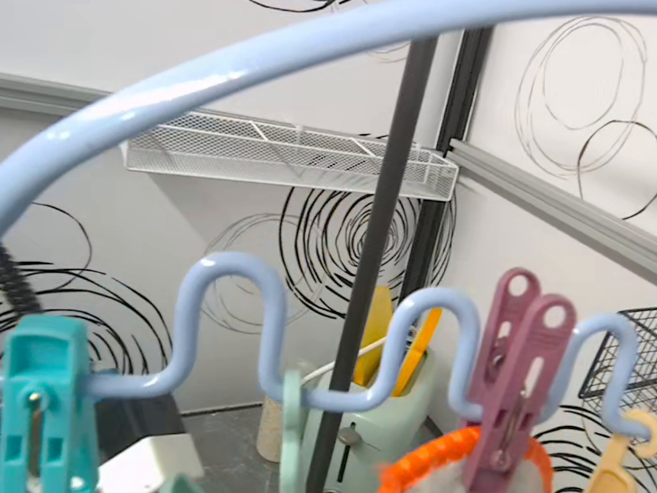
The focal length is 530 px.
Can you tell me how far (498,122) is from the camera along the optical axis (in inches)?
31.21

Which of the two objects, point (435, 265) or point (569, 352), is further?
point (435, 265)

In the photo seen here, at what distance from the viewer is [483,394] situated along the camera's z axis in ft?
0.43

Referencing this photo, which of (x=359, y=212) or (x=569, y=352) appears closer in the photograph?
(x=569, y=352)

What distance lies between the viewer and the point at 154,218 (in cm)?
74.2

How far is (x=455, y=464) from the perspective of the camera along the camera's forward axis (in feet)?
0.45

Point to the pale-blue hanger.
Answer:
[480, 5]

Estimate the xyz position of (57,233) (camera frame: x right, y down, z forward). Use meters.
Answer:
(-0.324, -0.013, 0.704)

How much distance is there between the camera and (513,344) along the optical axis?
128mm

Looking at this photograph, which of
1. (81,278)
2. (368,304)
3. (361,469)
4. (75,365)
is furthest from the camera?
(81,278)

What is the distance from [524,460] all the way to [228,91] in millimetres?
114

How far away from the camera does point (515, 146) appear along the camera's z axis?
0.76 metres

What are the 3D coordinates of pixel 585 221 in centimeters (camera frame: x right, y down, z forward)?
(31.5, -2.9, 60.7)

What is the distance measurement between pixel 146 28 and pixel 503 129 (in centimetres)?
49.4

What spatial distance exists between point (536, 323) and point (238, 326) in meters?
0.76

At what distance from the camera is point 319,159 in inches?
28.64

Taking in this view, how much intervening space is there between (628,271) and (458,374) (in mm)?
558

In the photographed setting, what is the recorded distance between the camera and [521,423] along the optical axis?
0.13m
